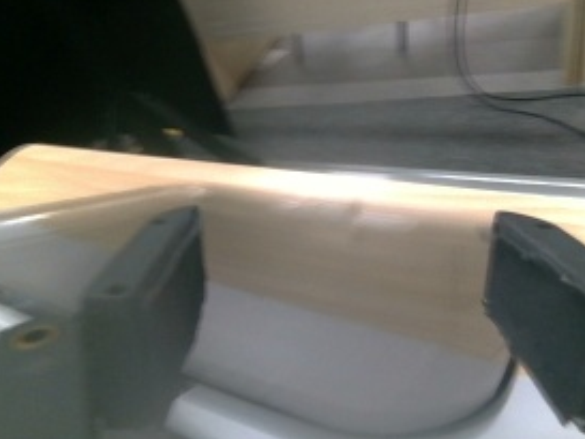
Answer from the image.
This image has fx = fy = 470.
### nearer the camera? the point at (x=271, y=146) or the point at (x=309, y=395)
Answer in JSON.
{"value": "point at (x=309, y=395)"}

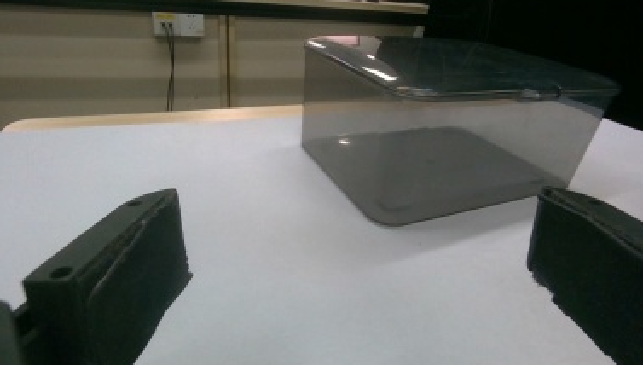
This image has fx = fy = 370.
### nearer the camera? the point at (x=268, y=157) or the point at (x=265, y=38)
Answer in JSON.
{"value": "point at (x=268, y=157)"}

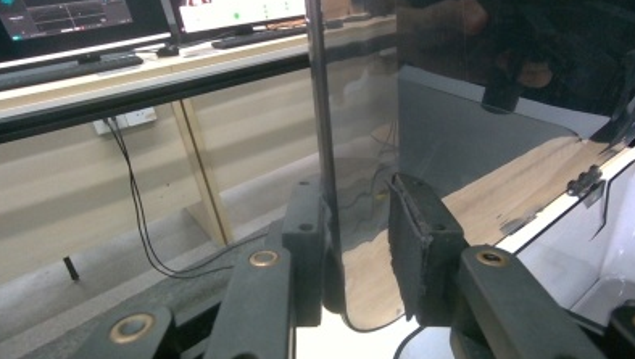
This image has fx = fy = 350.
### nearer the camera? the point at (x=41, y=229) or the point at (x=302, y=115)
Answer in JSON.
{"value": "point at (x=41, y=229)"}

